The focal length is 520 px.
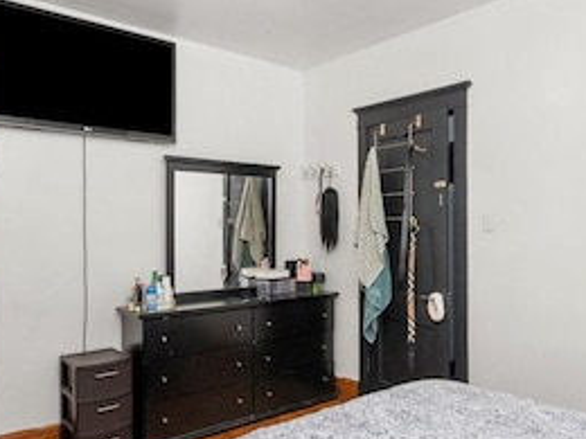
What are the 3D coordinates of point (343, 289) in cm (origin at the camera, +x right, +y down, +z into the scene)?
(43, 56, 408)

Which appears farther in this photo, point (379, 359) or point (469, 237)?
point (379, 359)

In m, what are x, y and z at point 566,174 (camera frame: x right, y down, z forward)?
(1.50, -0.24, 2.68)

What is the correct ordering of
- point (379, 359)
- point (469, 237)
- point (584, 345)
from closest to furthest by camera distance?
point (584, 345)
point (469, 237)
point (379, 359)

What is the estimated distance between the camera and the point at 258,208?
4.08 meters

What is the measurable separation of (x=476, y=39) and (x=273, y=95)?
171 cm

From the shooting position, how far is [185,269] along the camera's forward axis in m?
3.72

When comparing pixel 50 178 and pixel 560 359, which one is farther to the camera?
pixel 50 178

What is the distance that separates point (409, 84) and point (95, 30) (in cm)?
207

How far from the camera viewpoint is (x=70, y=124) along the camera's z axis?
10.6 ft

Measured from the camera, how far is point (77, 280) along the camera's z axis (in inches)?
130

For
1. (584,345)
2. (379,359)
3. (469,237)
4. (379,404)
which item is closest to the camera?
(379,404)

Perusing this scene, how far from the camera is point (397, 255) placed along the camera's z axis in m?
3.62

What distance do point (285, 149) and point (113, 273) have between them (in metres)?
1.68

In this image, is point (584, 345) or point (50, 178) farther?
point (50, 178)

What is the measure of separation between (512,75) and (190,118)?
7.21ft

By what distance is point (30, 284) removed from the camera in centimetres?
317

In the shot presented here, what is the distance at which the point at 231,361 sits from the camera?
11.3ft

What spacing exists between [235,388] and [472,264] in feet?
5.75

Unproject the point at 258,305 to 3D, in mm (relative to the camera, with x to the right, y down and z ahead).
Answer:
(-216, 597, 3583)

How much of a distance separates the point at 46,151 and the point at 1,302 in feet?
3.00

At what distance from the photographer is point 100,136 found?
340cm

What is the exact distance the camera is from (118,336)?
3.48 meters
